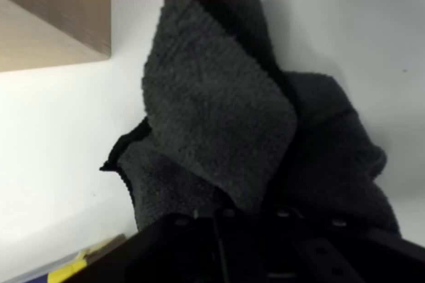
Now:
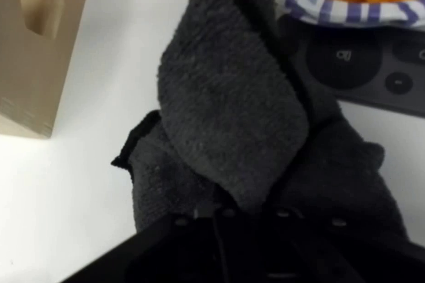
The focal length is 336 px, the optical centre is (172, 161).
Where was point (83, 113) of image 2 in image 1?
[139, 23]
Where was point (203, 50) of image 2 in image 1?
moved
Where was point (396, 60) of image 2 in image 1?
out of view
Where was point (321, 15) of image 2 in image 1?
out of view
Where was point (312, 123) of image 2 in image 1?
moved
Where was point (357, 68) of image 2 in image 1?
out of view
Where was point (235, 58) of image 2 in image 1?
moved
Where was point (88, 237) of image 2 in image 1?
hidden
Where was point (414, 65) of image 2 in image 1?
out of view
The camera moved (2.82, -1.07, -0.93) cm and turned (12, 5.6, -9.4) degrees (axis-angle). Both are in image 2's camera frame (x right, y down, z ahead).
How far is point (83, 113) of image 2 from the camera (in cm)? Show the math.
Match in image 1: (139, 23)
Lens distortion: small
With the camera's turn undone = (139, 23) rotated by (-12, -5.6, 9.4) degrees = (125, 93)
Parallax in x = 125 − 83 = 42 px
Pixels from centre = 125 − 172 = -47 px
Depth = (focal length × move right − pixels from centre × move ahead) ÷ parallax = (336 × 2.82 − (-47) × (-0.93)) ÷ 42 = (947.52 − 43.71) ÷ 42 = 903.81 ÷ 42 = 21.5 cm
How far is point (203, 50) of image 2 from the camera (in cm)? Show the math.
Match in image 1: it moved, so can't triangulate
Depth by eye ≈ 12.6 cm
